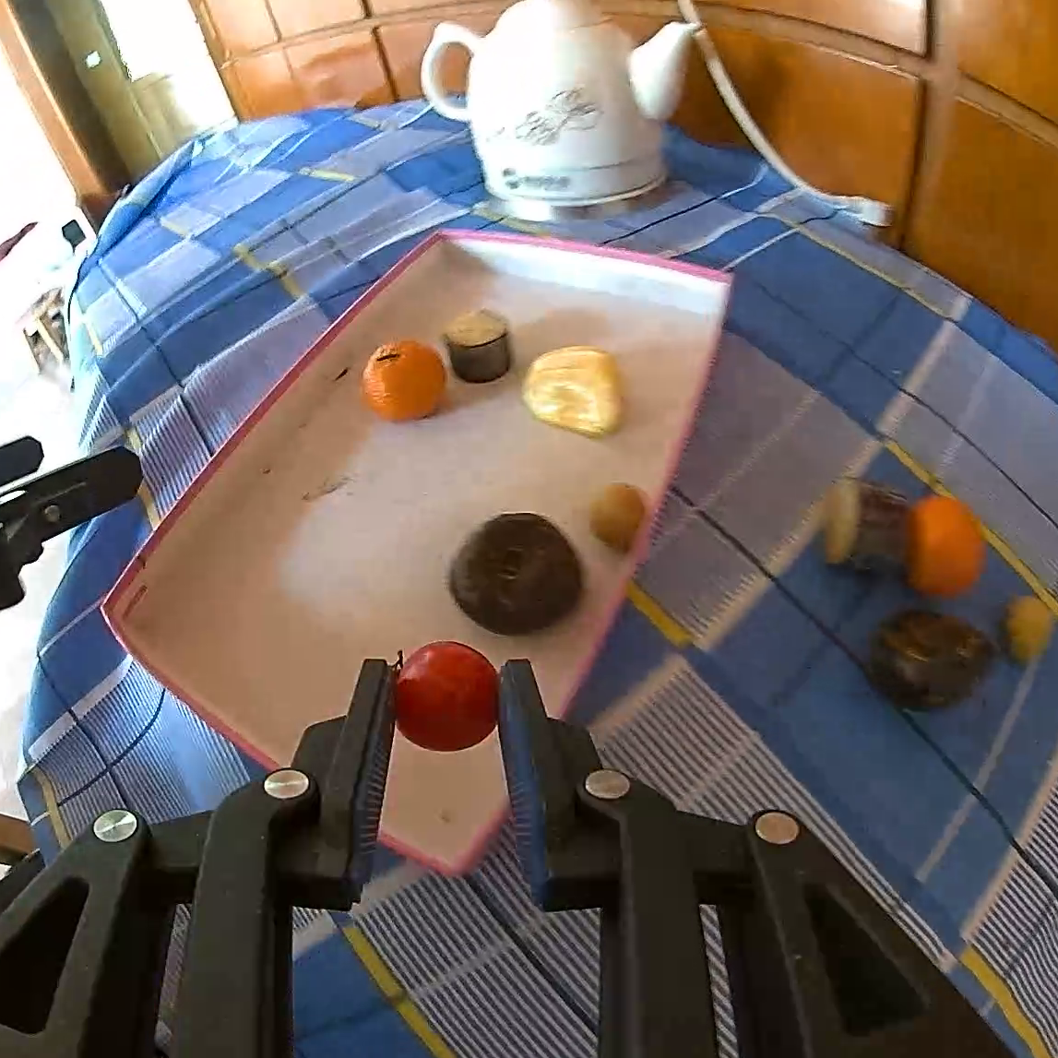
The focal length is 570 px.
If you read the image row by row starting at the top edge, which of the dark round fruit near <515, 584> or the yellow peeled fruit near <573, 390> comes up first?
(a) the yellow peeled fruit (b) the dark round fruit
a
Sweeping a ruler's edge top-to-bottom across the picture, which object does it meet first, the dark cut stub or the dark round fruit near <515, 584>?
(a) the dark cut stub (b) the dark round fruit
a
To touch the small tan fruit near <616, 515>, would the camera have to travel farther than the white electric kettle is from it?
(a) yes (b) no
b
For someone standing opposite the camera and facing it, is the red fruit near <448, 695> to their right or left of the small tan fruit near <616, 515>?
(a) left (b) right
b
